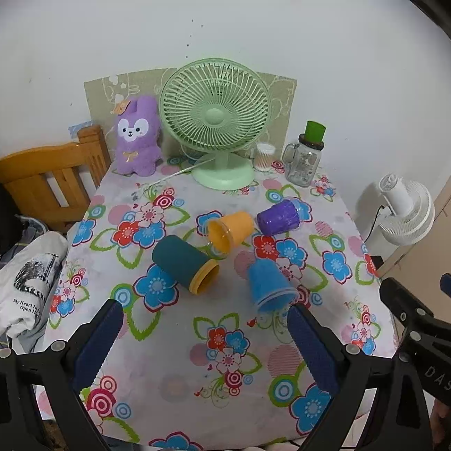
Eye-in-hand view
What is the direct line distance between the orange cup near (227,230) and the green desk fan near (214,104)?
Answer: approximately 0.231 metres
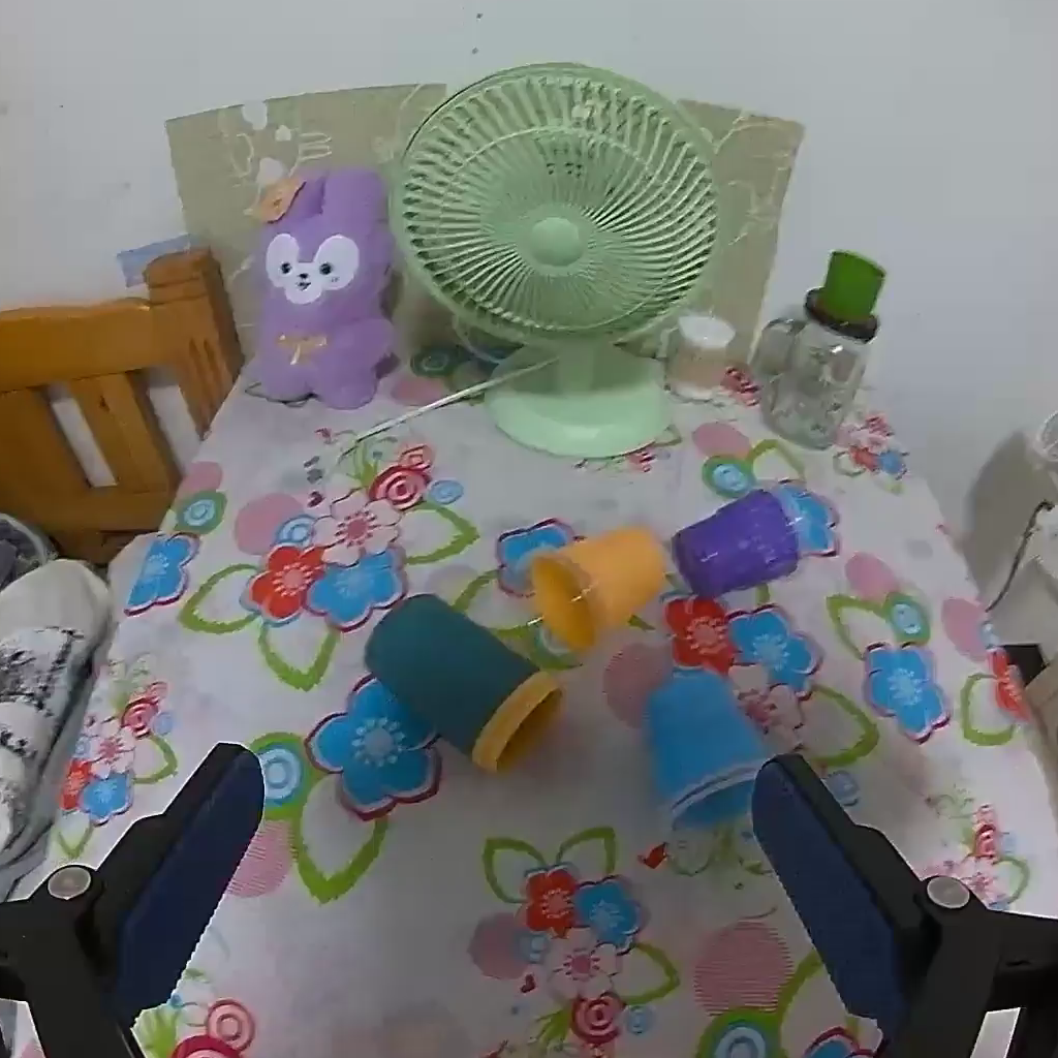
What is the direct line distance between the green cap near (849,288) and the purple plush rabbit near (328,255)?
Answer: approximately 0.451 metres
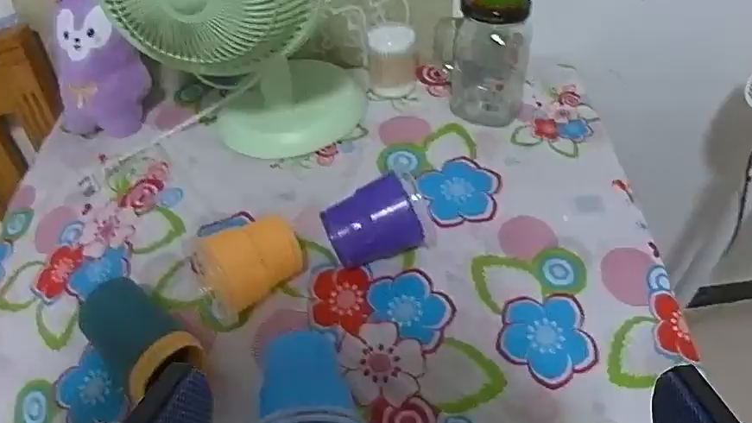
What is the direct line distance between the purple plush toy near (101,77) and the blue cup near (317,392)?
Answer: approximately 0.469 metres
